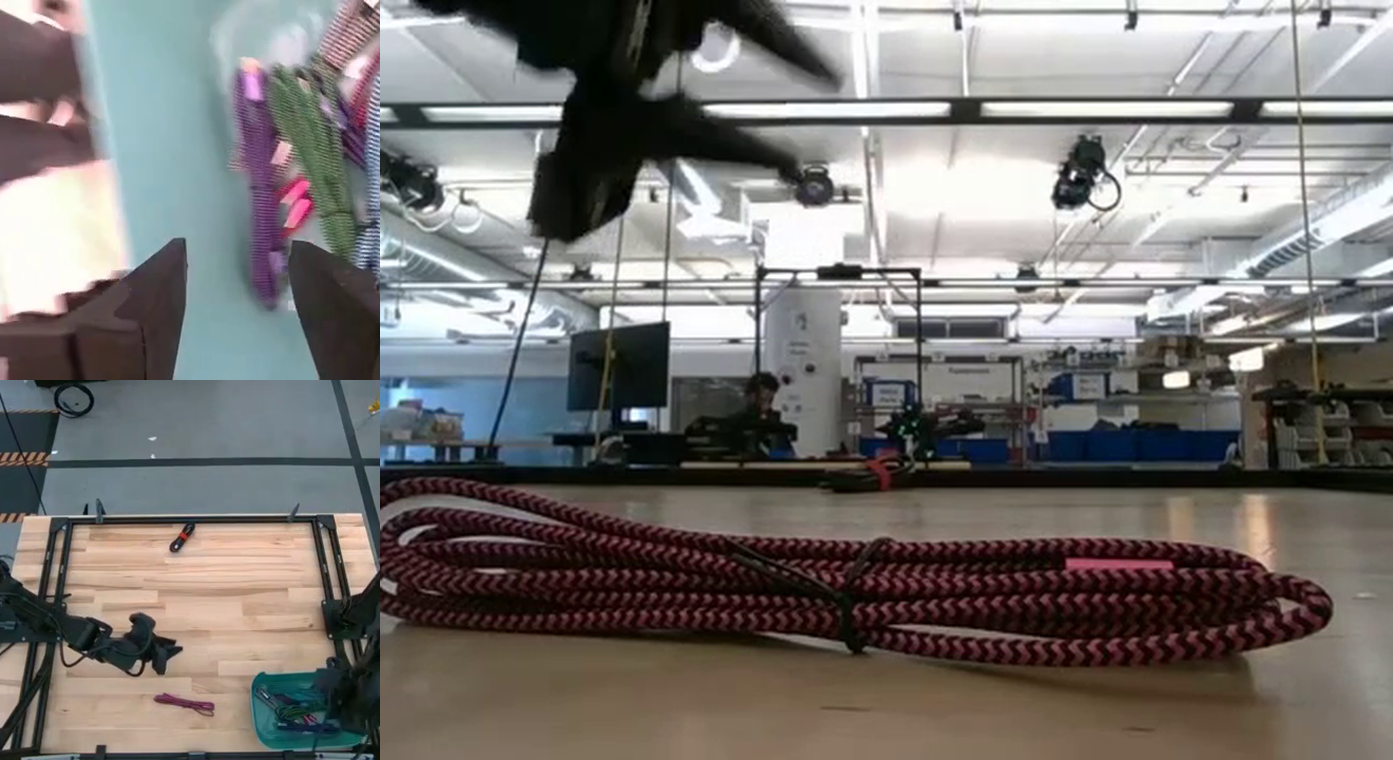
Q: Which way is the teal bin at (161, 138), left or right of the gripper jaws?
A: left
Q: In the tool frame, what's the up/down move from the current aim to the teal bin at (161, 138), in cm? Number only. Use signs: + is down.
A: -1.3
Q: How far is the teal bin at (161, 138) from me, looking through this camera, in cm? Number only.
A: 20.9
